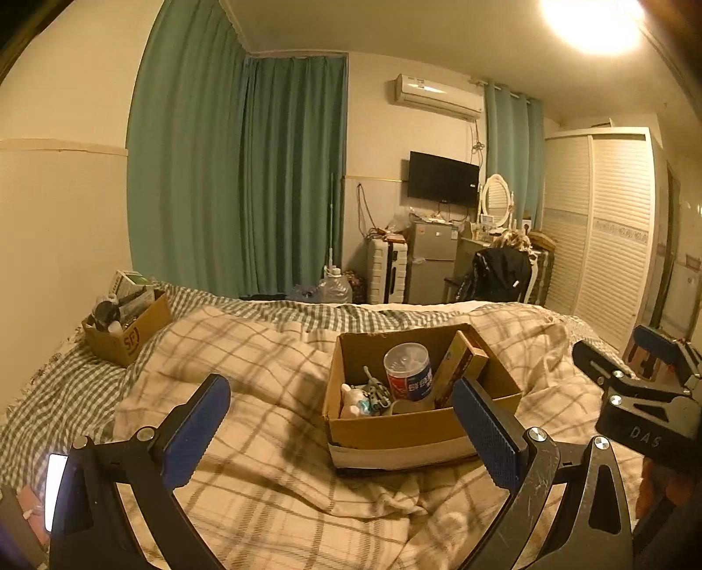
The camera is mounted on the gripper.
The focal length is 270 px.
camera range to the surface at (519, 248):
1.38 m
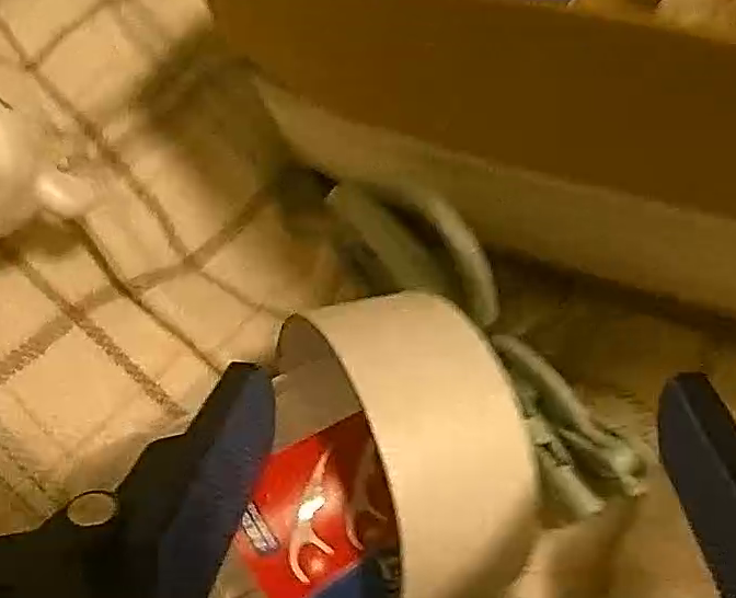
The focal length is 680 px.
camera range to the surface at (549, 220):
0.16 m
